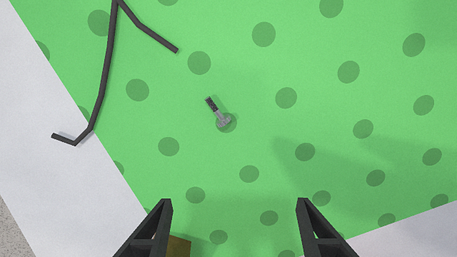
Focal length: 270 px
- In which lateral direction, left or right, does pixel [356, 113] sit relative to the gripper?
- Right.
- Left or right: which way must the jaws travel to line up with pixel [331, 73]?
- Right.
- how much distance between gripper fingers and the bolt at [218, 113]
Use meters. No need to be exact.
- About 0.07 metres.
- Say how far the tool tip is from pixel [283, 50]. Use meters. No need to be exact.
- About 0.10 metres.
